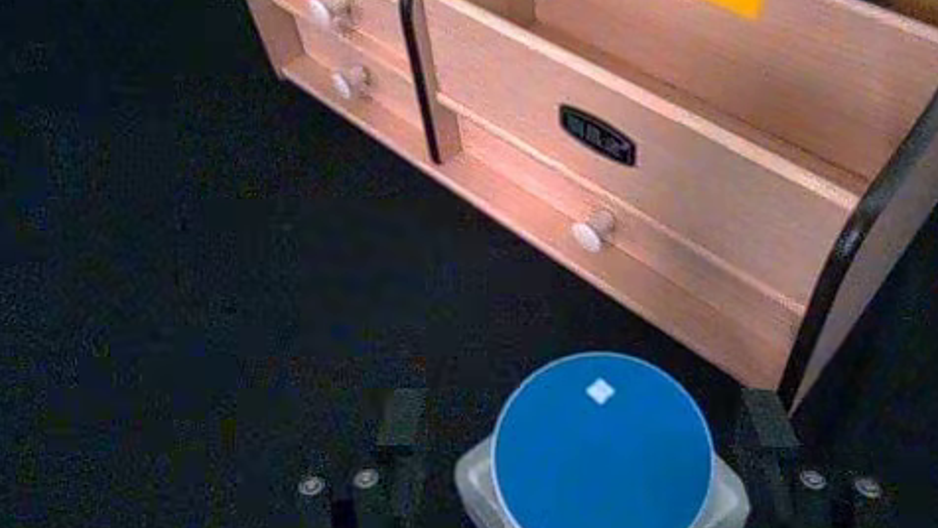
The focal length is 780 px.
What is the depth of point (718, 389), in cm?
25.7
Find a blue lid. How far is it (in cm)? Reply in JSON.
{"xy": [602, 438], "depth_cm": 18.2}
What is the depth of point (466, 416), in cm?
25.3
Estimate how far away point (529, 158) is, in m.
0.287
